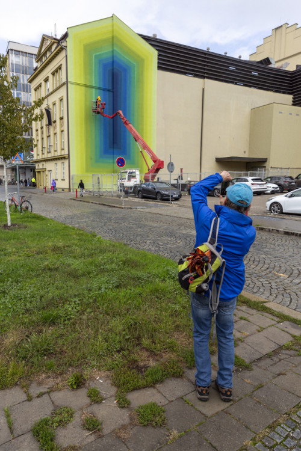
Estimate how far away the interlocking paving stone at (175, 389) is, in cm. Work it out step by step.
Endpoints: (162, 394), (190, 382)
True size ≈ 26.9 cm
Size in pixels = √((190 - 162)² + (394 - 382)²) = 30 px
Focal length ≈ 300 px
Distance = focal length × true size / size in pixels = 300 × 26.9 / 30 = 269.0 cm
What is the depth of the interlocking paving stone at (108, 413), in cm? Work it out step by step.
Endpoints: (93, 404), (112, 431)
True size ≈ 24.8 cm
Size in pixels = √((112 - 93)² + (431 - 404)²) = 33 px
Distance = focal length × true size / size in pixels = 300 × 24.8 / 33 = 225.5 cm
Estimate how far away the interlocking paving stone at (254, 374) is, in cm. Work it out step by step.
Endpoints: (239, 374), (273, 376)
True size ≈ 31.6 cm
Size in pixels = √((273 - 239)² + (376 - 374)²) = 34 px
Distance = focal length × true size / size in pixels = 300 × 31.6 / 34 = 278.8 cm
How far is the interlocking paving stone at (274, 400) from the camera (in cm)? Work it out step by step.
Endpoints: (252, 393), (300, 399)
True size ≈ 40.5 cm
Size in pixels = √((300 - 252)² + (399 - 393)²) = 48 px
Distance = focal length × true size / size in pixels = 300 × 40.5 / 48 = 253.1 cm
